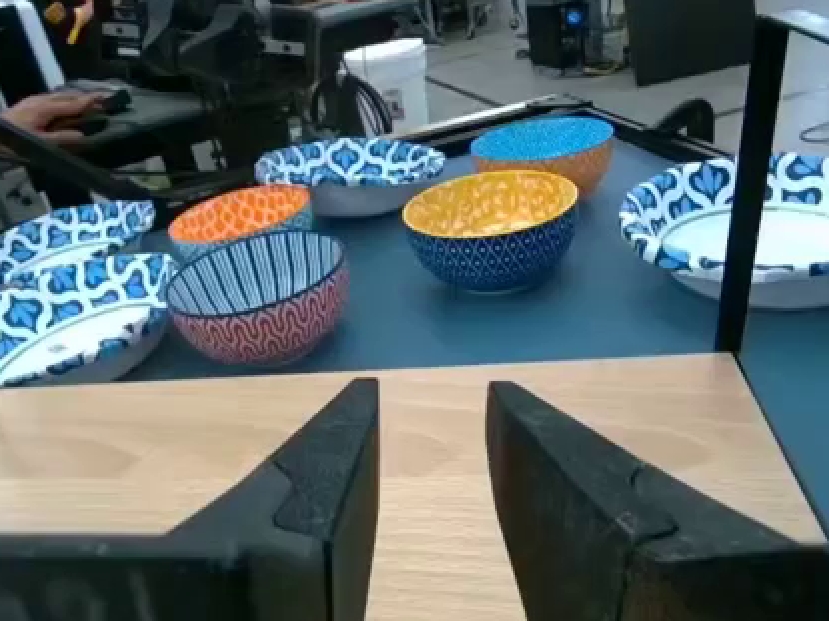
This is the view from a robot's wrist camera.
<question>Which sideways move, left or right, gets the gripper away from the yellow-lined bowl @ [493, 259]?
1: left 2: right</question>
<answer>1</answer>
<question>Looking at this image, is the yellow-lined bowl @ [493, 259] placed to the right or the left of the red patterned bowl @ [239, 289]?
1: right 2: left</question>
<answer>1</answer>
